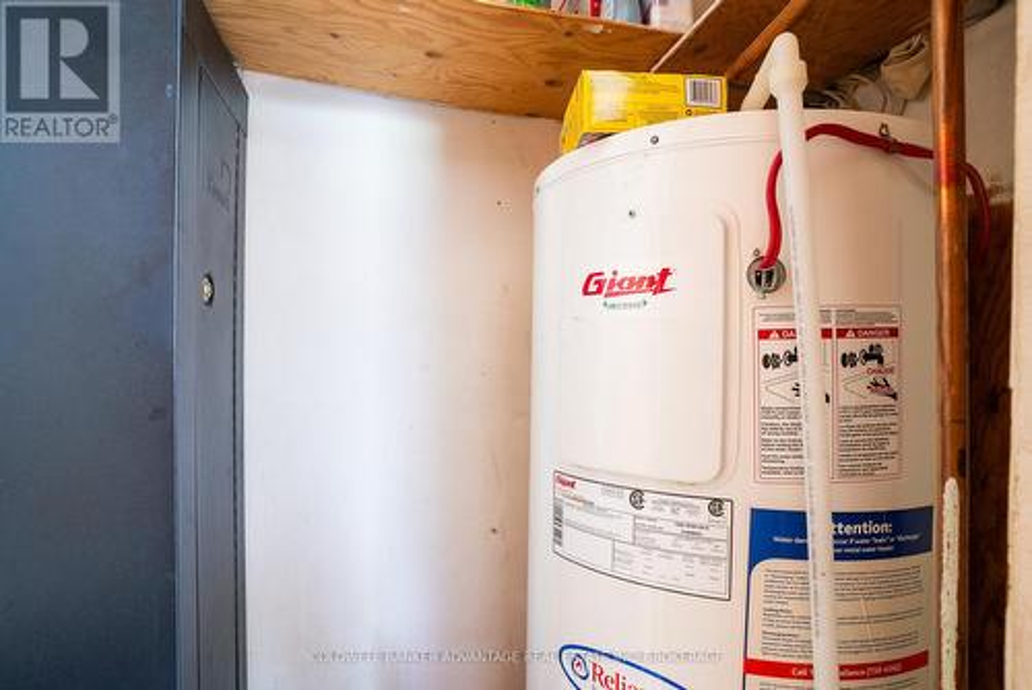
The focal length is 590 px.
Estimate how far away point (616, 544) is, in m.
0.71
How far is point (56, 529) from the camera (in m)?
0.73
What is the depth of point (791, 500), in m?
0.65
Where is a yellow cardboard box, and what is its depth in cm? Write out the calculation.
Pixel: (636, 102)
Edge pixels: (566, 114), (725, 87)
Size in pixels = sqrt((725 - 566)^2 + (114 - 87)^2) = 161 px
True size: about 21.0 cm
Depth = focal length * true size / size in pixels = 590 * 21.0 / 161 = 77.0 cm
